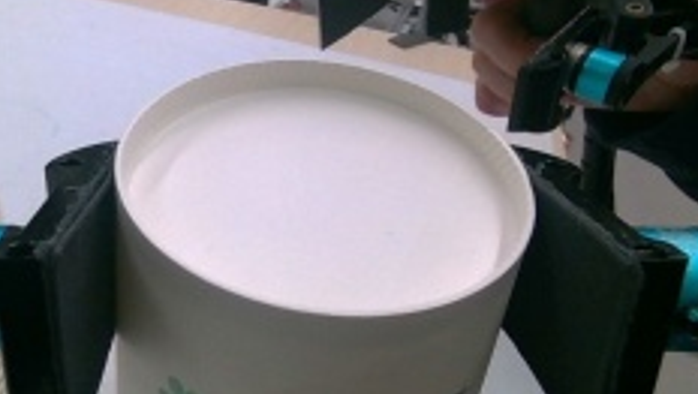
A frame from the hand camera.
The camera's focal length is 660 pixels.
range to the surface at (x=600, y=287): 8.4 centimeters.
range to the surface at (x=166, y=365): 8.3 centimeters.
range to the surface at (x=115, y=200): 8.7 centimeters.
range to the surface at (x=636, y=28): 20.2 centimeters.
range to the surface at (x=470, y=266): 8.4 centimeters.
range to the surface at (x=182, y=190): 8.7 centimeters.
